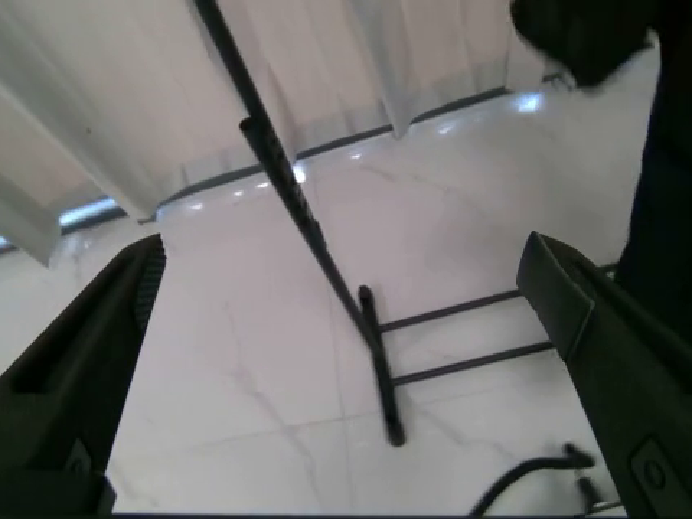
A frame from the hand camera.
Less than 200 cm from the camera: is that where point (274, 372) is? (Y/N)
Y

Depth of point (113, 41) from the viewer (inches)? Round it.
about 48 in

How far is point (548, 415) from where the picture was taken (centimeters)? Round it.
about 99 cm

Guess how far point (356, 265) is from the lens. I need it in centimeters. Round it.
about 132 cm

